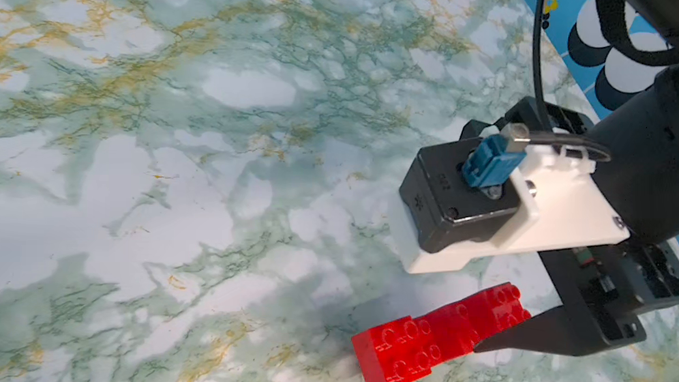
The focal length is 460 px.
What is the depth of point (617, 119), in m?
0.203
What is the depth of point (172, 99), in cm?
34.8
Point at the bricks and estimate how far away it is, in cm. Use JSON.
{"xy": [435, 335], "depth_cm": 30.4}
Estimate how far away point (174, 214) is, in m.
0.309
